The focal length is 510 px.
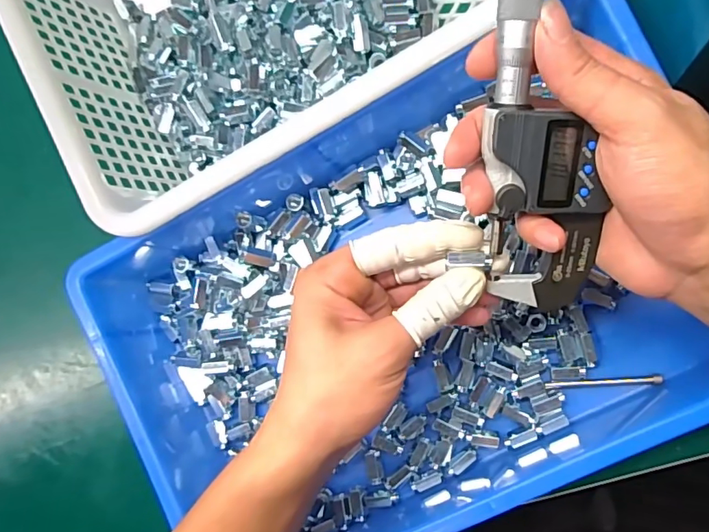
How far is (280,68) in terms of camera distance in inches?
13.99

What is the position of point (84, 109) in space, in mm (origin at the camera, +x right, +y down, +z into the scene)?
(-163, -95, 344)

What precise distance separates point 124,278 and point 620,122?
325 mm

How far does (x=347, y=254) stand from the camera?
0.23 m

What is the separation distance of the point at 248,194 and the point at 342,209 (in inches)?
2.51

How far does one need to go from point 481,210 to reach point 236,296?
20.4 cm

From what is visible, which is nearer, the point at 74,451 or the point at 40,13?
the point at 40,13

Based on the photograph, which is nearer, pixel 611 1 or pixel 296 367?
pixel 296 367

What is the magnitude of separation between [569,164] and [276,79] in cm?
22.0

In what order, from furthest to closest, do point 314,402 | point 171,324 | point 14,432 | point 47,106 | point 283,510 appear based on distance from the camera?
1. point 14,432
2. point 171,324
3. point 47,106
4. point 283,510
5. point 314,402

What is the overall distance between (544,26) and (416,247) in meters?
0.10

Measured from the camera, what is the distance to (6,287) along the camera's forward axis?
0.45 m

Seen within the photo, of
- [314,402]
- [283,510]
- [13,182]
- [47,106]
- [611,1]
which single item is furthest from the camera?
[13,182]

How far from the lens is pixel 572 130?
199 mm

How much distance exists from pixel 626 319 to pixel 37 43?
396mm

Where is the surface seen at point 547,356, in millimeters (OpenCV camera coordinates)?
(124, 58, 309)

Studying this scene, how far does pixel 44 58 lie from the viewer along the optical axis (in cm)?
33.9

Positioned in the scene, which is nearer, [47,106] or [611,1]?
[611,1]

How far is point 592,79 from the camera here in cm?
18.3

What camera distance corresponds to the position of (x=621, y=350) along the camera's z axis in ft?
0.98

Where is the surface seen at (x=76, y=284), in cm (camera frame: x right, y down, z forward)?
(-17.2, 1.3, 34.3)

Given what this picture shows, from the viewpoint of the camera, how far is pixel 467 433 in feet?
1.04

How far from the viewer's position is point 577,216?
0.724 ft
